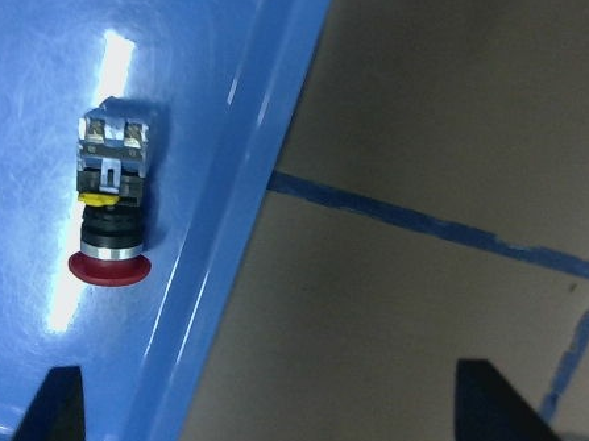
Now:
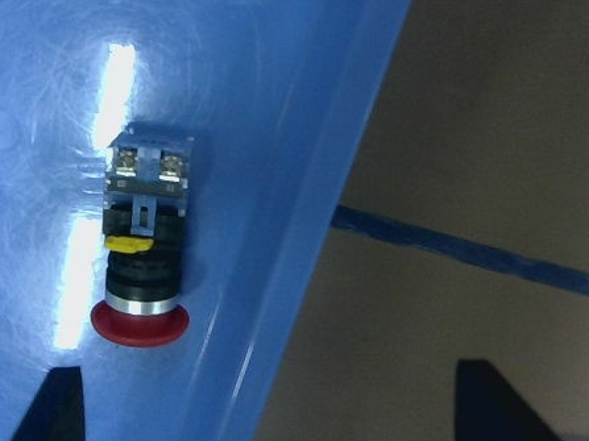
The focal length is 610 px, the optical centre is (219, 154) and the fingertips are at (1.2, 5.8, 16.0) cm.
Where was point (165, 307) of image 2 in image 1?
[130, 254]
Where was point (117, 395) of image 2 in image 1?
[92, 333]
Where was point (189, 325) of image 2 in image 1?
[151, 270]
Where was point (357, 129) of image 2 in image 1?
[288, 108]
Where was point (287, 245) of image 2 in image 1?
[233, 204]
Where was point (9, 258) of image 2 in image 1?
[0, 216]
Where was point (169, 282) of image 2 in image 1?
[133, 233]
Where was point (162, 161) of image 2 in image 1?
[126, 130]
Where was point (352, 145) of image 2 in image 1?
[285, 121]
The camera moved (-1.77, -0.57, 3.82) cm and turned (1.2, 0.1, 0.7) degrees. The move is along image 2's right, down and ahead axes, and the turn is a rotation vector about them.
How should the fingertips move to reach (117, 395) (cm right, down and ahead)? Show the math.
Match in image 1: (92, 333)
Lens distortion: small
With the camera's turn undone = (92, 333) rotated by (-1.2, -0.1, -0.7) degrees = (92, 349)
Disparity in y = 349 - 395 = -46 px
Pixels from centre = 349 - 154 = 195 px
Depth = (focal length * move down - pixels from centre * move ahead) / disparity = (610 * (-0.57) - 195 * 3.82) / (-46) = (-347.7 - 744.9) / (-46) = -1092.6 / (-46) = 23.8 cm
Right of the camera = (x - centre x) * depth / focal length = (117 - 219) * 23.8 / 610 = -4.0 cm
Down from the camera = (y - centre y) * depth / focal length = (395 - 154) * 23.8 / 610 = 9.4 cm
Offset = (right, down, depth) - fingertips = (-4.0, 9.4, 23.8) - (1.2, 5.8, 16.0) = (-5.2, 3.6, 7.8) cm
Between the fingers? no
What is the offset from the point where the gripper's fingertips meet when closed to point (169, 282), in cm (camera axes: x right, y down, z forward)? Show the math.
Match in image 1: (133, 233)
Lens distortion: small
With the camera's turn undone = (133, 233) rotated by (-1.2, -0.1, -0.7) degrees = (133, 247)
Disparity in x = 133 - 169 = -36 px
Pixels from centre = 133 - 219 = -86 px
Depth = (focal length * move right - pixels from centre * move ahead) / disparity = (610 * (-1.77) - (-86) * 3.82) / (-36) = (-1079.7 - (-328.52)) / (-36) = -751.18 / (-36) = 20.9 cm
Right of the camera = (x - centre x) * depth / focal length = (169 - 219) * 20.9 / 610 = -1.7 cm
Down from the camera = (y - centre y) * depth / focal length = (282 - 154) * 20.9 / 610 = 4.4 cm
Offset = (right, down, depth) - fingertips = (-1.7, 4.4, 20.9) - (1.2, 5.8, 16.0) = (-2.9, -1.4, 4.9) cm
Between the fingers? no
